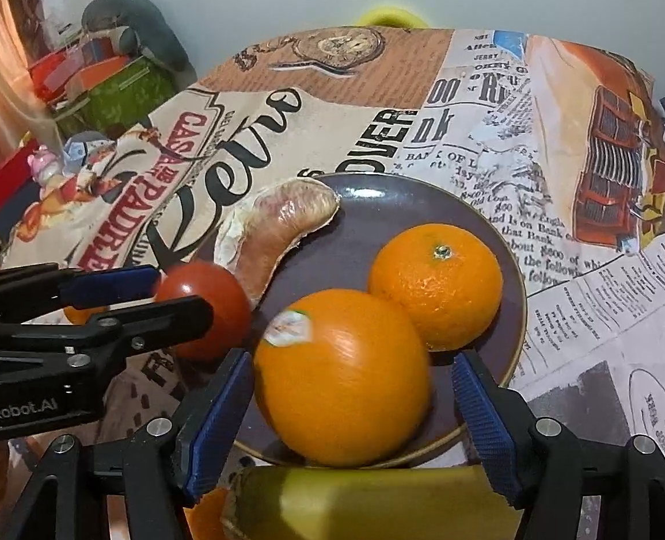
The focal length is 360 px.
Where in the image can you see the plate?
[506, 256]

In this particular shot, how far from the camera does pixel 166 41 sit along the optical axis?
114.9 centimetres

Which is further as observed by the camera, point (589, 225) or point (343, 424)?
point (589, 225)

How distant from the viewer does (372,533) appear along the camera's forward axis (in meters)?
0.10

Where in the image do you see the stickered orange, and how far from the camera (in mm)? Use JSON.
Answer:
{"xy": [342, 377], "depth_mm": 112}

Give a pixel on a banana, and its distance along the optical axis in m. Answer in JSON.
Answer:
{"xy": [371, 509], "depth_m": 0.099}

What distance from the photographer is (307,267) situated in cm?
21.9

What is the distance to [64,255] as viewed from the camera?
276 mm

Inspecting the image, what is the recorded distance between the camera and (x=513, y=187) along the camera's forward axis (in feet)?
0.74

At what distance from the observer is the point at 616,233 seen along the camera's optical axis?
0.609ft

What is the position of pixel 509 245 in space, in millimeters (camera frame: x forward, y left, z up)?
(187, -101, 14)

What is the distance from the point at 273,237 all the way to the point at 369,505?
159mm

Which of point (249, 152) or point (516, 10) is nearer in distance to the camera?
point (249, 152)

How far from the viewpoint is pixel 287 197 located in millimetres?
223

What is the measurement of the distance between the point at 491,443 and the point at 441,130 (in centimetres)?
28.4

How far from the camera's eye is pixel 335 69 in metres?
0.41

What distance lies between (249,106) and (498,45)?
330mm

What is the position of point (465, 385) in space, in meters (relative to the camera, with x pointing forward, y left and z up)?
(0.096, -0.039, -0.034)

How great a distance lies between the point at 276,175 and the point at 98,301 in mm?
193

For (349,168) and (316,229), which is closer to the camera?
(316,229)
